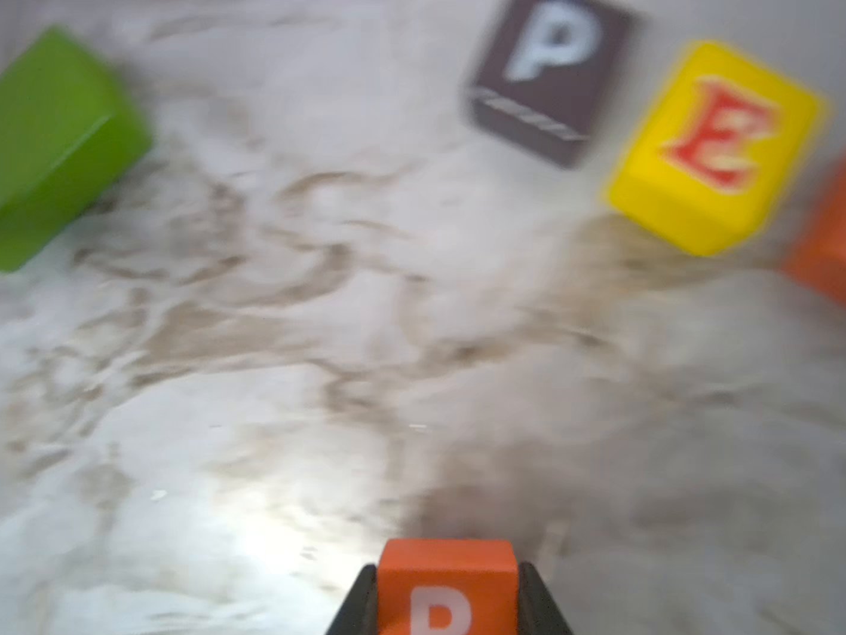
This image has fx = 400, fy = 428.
The block at column 733, row 125 measures 30 mm across.
